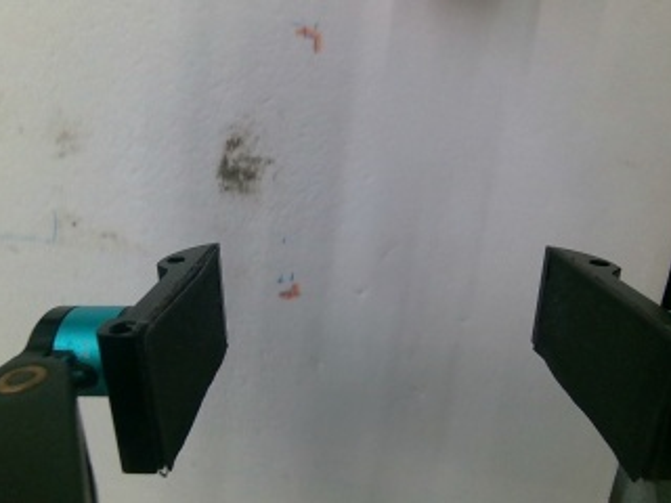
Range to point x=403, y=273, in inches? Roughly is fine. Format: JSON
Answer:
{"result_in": 7}
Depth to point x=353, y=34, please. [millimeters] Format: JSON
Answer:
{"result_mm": 169}
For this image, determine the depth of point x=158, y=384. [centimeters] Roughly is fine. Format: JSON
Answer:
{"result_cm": 7}
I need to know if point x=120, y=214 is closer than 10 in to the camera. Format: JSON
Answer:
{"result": true}
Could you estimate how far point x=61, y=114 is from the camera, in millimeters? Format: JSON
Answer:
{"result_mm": 186}
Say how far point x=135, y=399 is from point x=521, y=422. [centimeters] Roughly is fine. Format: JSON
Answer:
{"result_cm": 17}
